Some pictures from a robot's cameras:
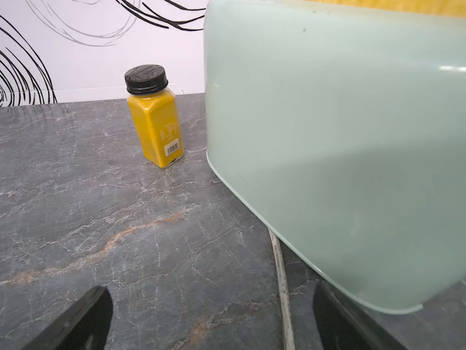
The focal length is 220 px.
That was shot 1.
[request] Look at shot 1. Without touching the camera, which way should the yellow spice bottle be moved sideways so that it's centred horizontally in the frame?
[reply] right
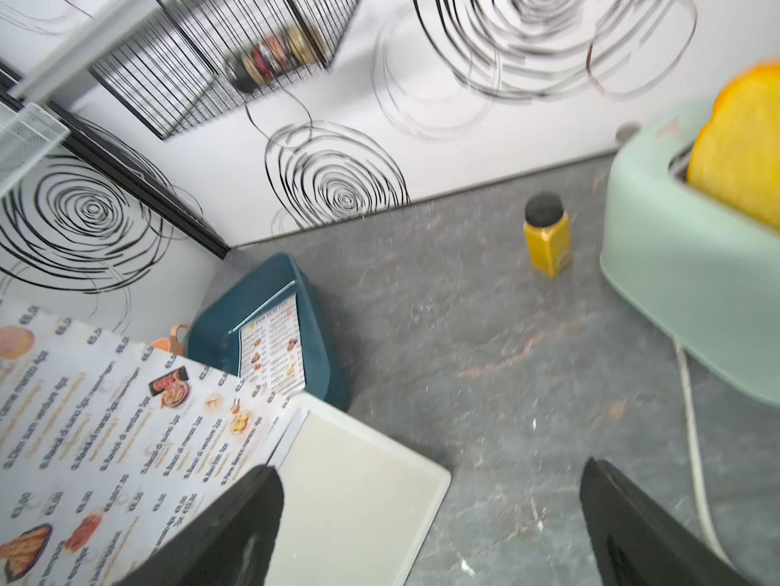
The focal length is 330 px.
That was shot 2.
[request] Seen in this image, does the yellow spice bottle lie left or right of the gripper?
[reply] right
